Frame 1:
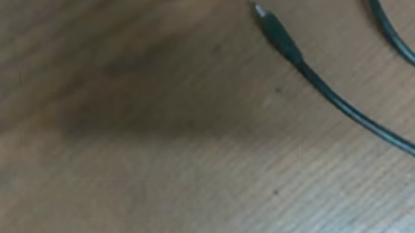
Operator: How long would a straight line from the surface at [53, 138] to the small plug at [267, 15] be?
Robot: 0.119 m
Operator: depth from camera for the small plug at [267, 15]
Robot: 0.255 m
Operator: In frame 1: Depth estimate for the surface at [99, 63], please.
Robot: 0.263 m
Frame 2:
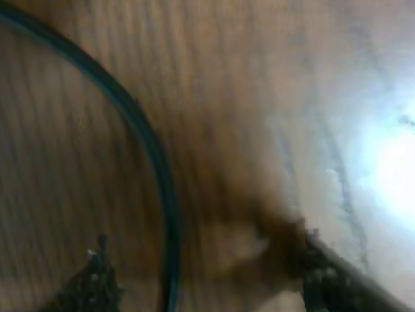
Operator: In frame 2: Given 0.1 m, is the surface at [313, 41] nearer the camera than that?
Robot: yes
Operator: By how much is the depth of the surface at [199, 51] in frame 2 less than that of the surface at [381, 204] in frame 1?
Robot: 0.151 m
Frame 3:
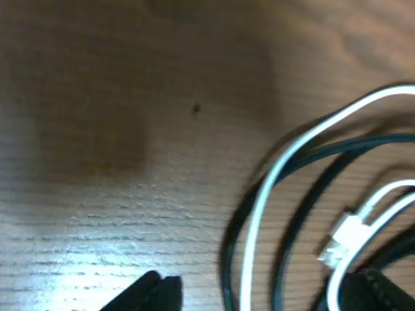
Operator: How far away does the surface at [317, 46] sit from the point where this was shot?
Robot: 0.143 m
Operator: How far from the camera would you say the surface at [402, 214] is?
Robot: 0.169 m
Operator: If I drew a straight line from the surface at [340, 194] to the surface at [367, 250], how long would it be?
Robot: 0.037 m
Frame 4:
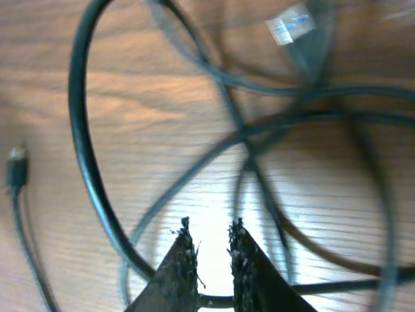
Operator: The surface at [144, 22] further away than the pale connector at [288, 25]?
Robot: yes
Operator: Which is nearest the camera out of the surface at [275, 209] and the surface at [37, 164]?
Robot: the surface at [275, 209]
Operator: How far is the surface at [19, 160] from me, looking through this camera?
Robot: 0.201 m
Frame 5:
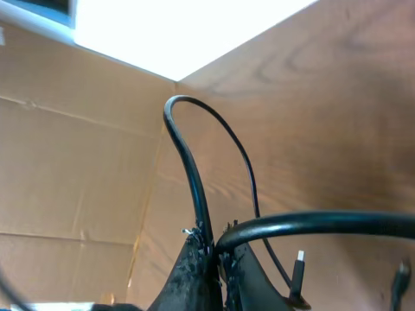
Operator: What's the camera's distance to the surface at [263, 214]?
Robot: 0.447 m
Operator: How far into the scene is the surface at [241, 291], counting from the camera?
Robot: 0.065 m
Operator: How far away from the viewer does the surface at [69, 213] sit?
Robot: 0.868 m
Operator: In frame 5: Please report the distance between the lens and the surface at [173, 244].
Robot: 0.716 m
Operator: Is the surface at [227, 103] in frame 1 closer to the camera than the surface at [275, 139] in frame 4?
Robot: no
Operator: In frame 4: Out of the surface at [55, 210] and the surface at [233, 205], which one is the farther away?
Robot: the surface at [55, 210]
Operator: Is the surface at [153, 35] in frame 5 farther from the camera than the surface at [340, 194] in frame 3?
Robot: yes
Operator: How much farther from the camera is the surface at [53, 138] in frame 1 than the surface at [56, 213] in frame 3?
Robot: 0.136 m
